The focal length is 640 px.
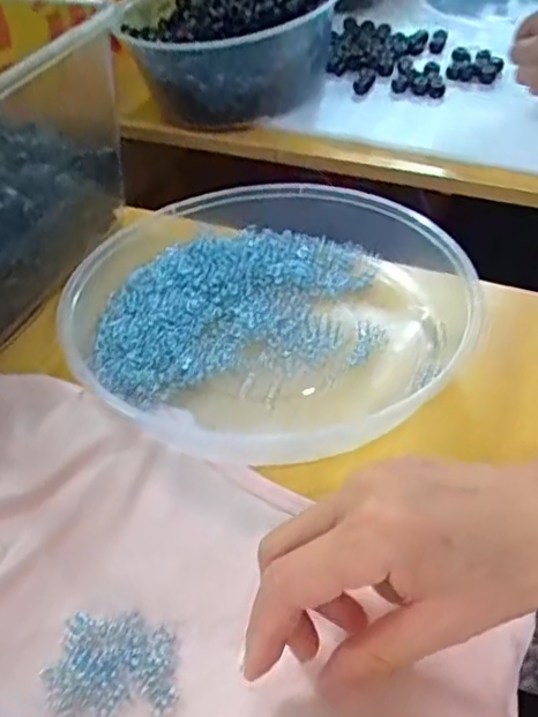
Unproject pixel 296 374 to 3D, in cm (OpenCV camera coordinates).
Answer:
(1.6, 1.0, 36.9)

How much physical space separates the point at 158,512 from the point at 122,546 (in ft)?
0.078

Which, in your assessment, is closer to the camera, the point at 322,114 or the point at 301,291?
the point at 301,291

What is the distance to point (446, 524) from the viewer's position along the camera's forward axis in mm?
209

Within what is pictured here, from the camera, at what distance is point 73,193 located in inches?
16.89

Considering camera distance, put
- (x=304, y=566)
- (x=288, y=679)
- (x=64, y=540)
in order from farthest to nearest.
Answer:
1. (x=64, y=540)
2. (x=288, y=679)
3. (x=304, y=566)

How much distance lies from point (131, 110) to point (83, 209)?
0.331 meters

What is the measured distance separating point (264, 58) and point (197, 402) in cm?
43.8

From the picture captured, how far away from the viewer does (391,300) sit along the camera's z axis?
414 millimetres

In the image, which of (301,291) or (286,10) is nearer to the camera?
(301,291)

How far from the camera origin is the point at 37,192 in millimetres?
401

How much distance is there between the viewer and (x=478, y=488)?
0.218 m

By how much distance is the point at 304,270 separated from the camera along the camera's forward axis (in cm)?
43.2

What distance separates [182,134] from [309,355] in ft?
1.339

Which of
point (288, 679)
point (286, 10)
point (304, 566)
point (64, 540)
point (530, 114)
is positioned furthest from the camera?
point (286, 10)

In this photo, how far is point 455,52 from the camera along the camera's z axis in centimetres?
74.7

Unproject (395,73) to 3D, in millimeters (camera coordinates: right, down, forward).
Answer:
(133, -296, 708)

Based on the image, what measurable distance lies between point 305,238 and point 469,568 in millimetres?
297

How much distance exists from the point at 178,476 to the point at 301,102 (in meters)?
0.481

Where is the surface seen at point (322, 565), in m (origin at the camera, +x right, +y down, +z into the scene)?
(0.018, 0.070, 0.213)

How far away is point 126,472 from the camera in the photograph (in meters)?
0.330

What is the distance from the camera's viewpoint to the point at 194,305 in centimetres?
40.2
